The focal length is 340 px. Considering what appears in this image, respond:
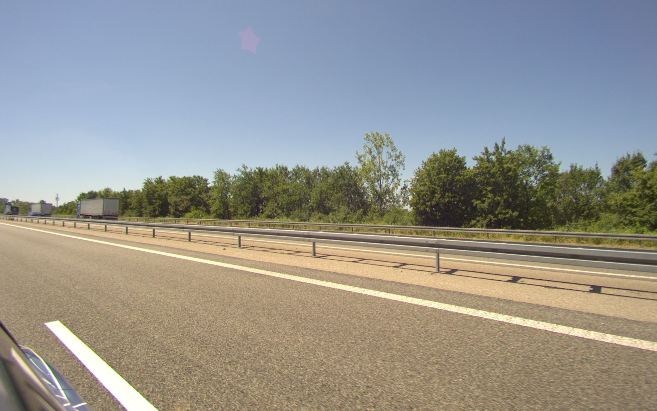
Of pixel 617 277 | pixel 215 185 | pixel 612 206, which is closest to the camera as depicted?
pixel 617 277

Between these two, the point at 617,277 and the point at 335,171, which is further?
the point at 335,171

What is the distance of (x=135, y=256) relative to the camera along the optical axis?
36.2 feet

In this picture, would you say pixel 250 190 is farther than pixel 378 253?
Yes

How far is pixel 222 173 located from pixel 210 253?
47312mm

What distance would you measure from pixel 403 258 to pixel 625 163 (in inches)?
1014

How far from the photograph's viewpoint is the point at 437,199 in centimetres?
2909

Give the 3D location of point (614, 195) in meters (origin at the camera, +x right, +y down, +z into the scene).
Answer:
(20.47, -0.72, 24.80)

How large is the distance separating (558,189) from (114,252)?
30573 millimetres

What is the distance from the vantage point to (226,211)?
55282 mm

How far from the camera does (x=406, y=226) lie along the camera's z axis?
106 feet

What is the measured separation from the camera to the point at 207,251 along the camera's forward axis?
11888 mm

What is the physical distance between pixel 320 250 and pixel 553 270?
7.22 m

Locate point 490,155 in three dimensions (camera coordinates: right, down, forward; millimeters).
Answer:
(13575, -4051, 28986)

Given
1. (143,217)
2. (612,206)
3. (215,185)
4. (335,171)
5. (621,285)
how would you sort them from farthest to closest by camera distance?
(143,217) → (215,185) → (335,171) → (612,206) → (621,285)

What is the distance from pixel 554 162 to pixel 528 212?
4.38 meters

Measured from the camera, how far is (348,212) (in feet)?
121

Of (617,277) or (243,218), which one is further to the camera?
(243,218)

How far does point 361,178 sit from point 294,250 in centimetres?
2757

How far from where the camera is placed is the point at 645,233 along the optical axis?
72.1 ft

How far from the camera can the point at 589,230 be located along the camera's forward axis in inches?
941

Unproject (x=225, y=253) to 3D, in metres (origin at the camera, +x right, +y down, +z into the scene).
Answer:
(-3.52, 1.59, 11.71)

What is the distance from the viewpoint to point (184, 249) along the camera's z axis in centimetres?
1271
